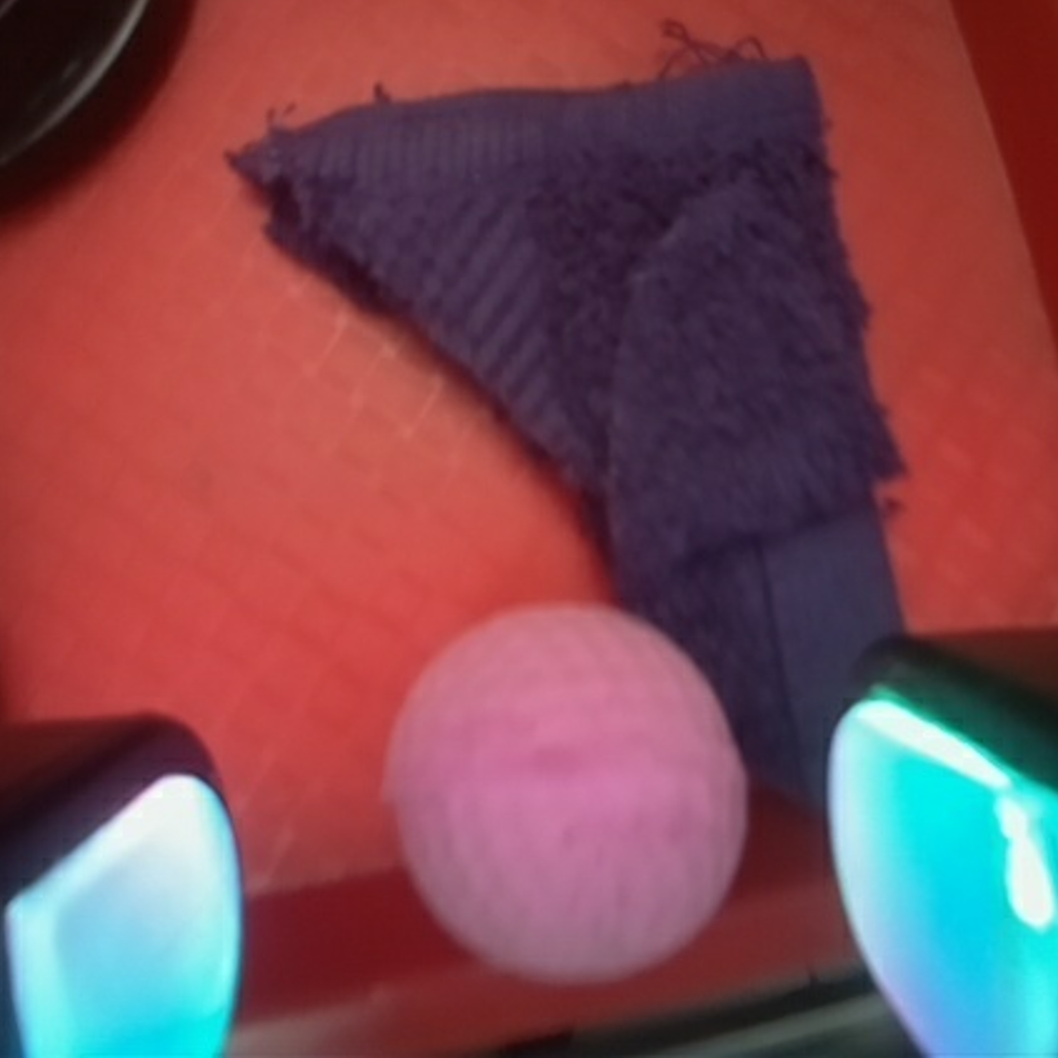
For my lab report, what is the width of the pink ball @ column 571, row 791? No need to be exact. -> 4cm
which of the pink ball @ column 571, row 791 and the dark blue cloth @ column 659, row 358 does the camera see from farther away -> The dark blue cloth
